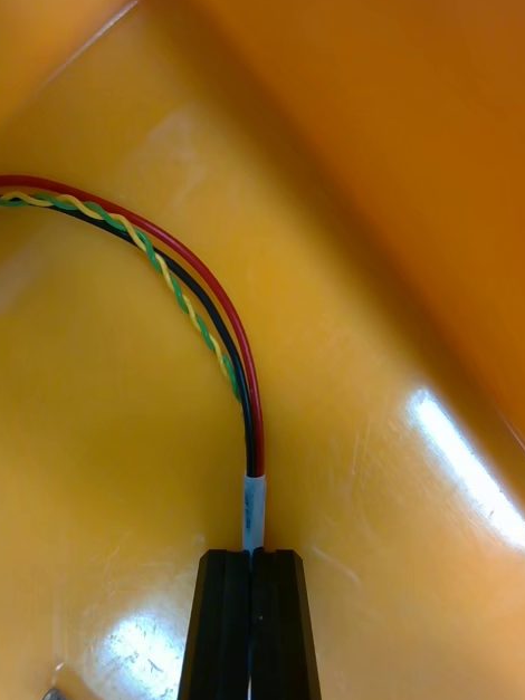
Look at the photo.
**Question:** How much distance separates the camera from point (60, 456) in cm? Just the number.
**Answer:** 9.5

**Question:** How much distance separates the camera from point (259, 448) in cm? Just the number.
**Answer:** 9.7

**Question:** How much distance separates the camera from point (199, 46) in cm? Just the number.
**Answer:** 8.3

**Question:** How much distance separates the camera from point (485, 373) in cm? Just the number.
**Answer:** 9.4

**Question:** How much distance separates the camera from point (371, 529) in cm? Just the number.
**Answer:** 10.2

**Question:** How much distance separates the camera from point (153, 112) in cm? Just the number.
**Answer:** 8.5

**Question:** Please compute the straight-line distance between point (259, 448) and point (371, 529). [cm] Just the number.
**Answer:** 3.3

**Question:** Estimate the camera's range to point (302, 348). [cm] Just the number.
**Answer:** 9.4

